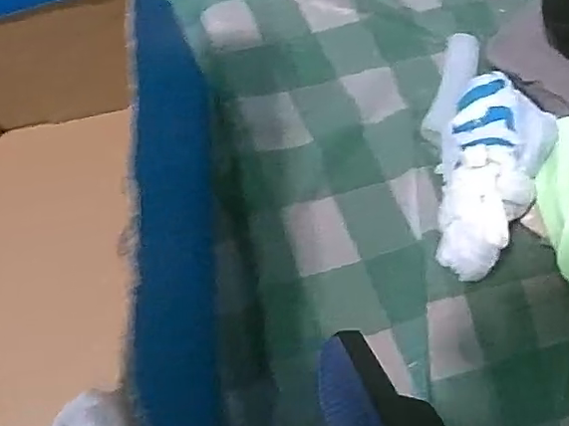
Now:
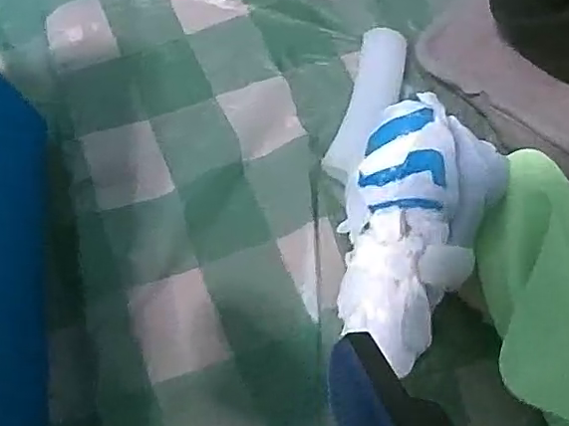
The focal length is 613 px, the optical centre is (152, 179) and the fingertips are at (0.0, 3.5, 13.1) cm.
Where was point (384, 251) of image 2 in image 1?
[473, 174]
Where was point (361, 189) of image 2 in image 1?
[454, 135]
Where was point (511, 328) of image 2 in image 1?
[564, 236]
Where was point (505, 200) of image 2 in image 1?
[556, 149]
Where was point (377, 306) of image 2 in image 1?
[468, 214]
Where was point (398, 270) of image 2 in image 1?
[483, 188]
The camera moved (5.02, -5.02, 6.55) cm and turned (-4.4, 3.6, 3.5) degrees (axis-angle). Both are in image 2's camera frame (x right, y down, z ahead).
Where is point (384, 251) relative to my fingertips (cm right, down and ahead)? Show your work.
Match in image 1: (473, 174)
Lens distortion: large, but it mostly cancels out here
Without the rotation = (473, 174) rotated by (4.4, -3.6, -3.5) degrees = (425, 110)
Shift in y = 110 - 251 = -141 px
Pixels from centre = 110 - 179 = -69 px
Depth = (focal length * move down - pixels from centre * move ahead) / shift = (613 * (-5.02) - (-69) * 6.55) / (-141) = (-3077.26 - (-451.95)) / (-141) = -2625.31 / (-141) = 18.6 cm
Right of the camera ~ 7.5 cm
Down from the camera ~ 2.3 cm
From the fingertips = (right, down, depth) - fingertips = (7.5, 2.3, 18.6) - (0.0, 3.5, 13.1) = (7.5, -1.2, 5.5) cm
Between the fingers? no
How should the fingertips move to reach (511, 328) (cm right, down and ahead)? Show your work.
Match in image 1: (564, 236)
Lens distortion: too large to triangulate
Estimated depth ~ 15.9 cm
Right of the camera ~ 10.9 cm
Down from the camera ~ 4.6 cm
From the fingertips = (right, down, depth) - fingertips = (10.9, 4.6, 15.9) - (0.0, 3.5, 13.1) = (10.9, 1.1, 2.8) cm
Between the fingers? no
